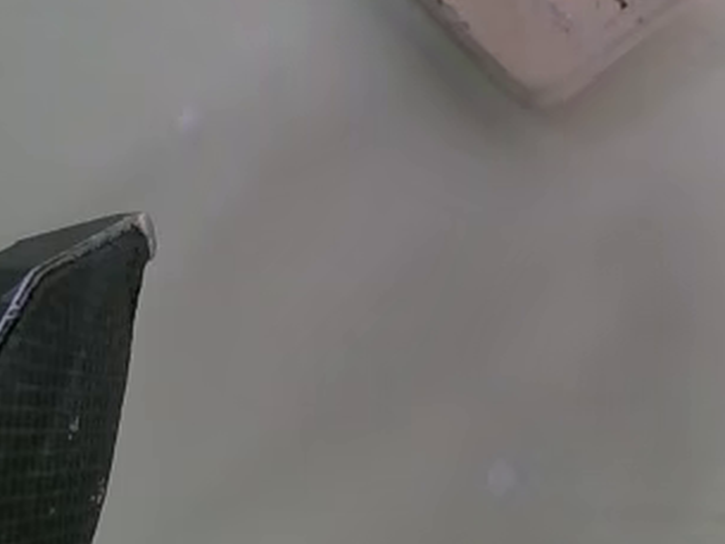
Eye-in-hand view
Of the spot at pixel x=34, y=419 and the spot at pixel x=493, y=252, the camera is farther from the spot at pixel x=493, y=252.
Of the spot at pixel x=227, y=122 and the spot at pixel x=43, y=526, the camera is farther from the spot at pixel x=227, y=122.
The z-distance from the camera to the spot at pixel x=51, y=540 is 76 millimeters.
